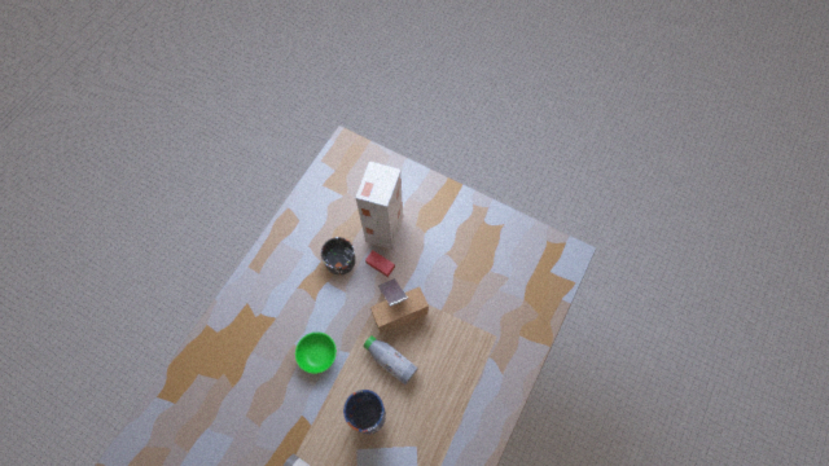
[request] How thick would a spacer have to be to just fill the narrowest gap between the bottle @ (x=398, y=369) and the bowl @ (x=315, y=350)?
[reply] Approximately 5.5 cm.
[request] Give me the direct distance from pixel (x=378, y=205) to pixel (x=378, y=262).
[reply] Approximately 20.5 cm.
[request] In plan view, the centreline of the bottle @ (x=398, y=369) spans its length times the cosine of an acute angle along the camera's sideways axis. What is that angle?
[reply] Approximately 38°.
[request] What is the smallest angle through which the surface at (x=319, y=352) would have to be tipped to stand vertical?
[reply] Approximately 89°.
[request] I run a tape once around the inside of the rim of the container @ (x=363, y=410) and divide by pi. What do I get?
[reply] Approximately 6.7 cm.
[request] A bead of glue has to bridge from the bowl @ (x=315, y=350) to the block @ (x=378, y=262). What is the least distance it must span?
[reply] Approximately 18.1 cm.
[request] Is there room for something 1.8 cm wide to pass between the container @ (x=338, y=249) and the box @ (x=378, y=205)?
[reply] Yep.
